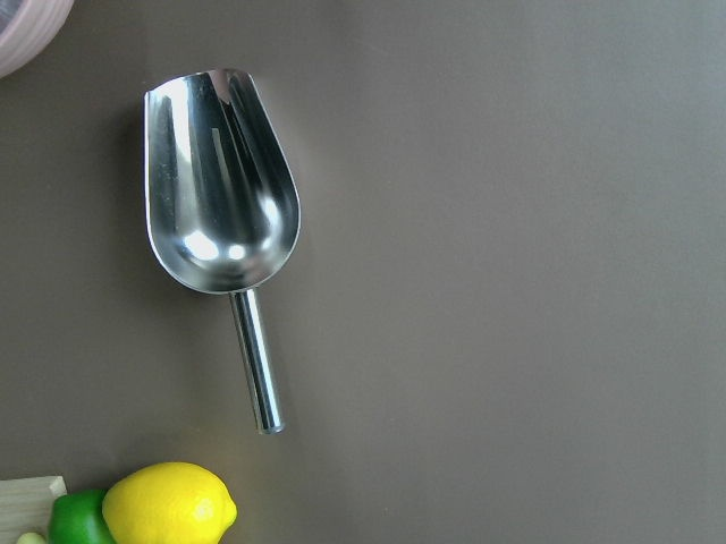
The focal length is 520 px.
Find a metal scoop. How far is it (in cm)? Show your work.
Position in the image: (222, 206)
Endpoints: (154, 251), (290, 251)
Apparent size = 290 − 154 = 136 px
Physical size ≈ 8.6 cm
Distance = focal length × physical size / apparent size = 520 × 8.6 / 136 = 32.9 cm
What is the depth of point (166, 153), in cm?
33.8
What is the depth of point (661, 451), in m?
0.409
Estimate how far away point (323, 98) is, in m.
0.356
